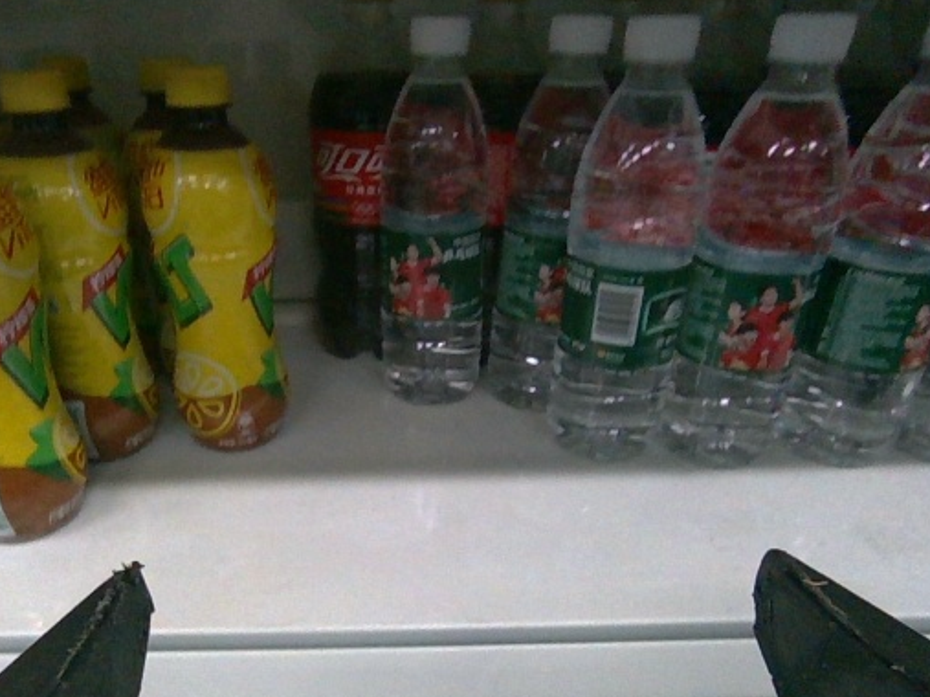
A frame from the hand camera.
> Tell me the width of the green label at x=619, y=320 in the real world.
0.059 m
> Camera-to-green label at x=619, y=320 range?
0.376 m
